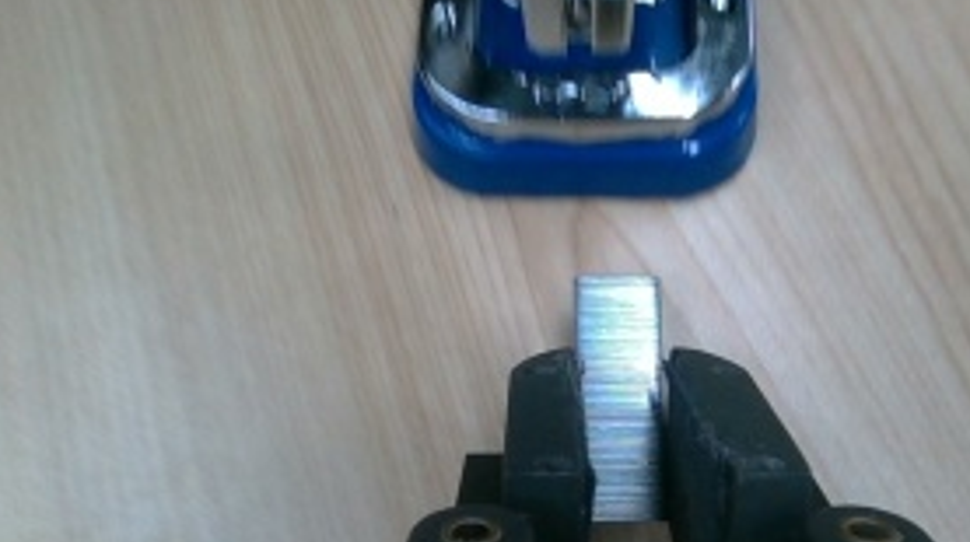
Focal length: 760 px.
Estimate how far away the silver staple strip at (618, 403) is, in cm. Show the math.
True span ≈ 3.1 cm
Edges: (618, 277), (618, 519)
Span in the image = 519 − 277 = 242 px
Distance from the camera = focal length × true span ÷ span in the image = 760 × 3.1 ÷ 242 = 9.7 cm
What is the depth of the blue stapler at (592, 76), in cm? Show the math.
True span ≈ 5.3 cm
Edges: (414, 76), (754, 76)
Span in the image = 754 − 414 = 340 px
Distance from the camera = focal length × true span ÷ span in the image = 760 × 5.3 ÷ 340 = 11.8 cm
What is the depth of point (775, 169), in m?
0.130
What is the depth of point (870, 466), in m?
0.115
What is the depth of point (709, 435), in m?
0.078
